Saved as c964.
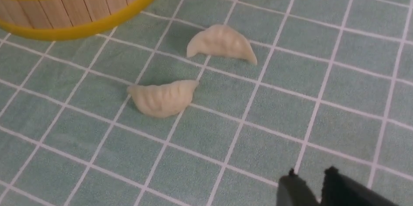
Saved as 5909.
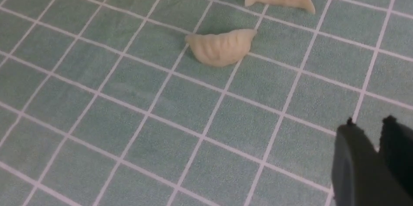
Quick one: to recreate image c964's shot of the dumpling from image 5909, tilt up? yes
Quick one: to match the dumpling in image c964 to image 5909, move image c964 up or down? up
